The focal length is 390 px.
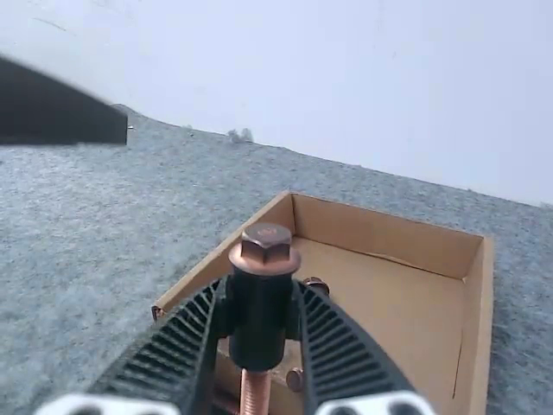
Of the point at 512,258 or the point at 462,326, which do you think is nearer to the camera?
the point at 462,326

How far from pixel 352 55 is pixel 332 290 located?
259 millimetres

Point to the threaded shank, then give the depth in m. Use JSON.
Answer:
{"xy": [250, 395], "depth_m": 0.123}

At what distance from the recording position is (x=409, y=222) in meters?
0.270

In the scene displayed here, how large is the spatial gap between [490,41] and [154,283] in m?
0.341

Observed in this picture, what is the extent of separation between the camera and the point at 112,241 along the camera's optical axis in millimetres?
325

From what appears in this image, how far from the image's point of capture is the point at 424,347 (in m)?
0.222

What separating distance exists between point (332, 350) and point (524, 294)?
0.232 metres

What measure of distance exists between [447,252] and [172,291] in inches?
7.09

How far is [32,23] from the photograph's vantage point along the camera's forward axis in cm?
67.0

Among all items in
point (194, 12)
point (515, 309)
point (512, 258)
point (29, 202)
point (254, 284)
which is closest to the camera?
point (254, 284)

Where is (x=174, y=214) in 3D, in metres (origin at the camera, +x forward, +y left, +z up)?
(0.361, 0.103, -0.006)

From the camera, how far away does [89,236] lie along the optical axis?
1.090ft

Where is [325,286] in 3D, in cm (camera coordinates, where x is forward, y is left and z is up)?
(24.2, -2.5, -4.9)

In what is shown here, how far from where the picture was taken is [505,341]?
0.749ft

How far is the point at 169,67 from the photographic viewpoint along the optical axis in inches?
21.46

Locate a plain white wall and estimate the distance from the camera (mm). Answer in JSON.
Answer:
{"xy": [363, 78], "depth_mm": 409}

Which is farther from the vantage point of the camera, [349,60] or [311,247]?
[349,60]

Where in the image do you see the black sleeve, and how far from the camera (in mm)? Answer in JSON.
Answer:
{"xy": [257, 321], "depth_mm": 111}

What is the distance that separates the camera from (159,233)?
33.4cm
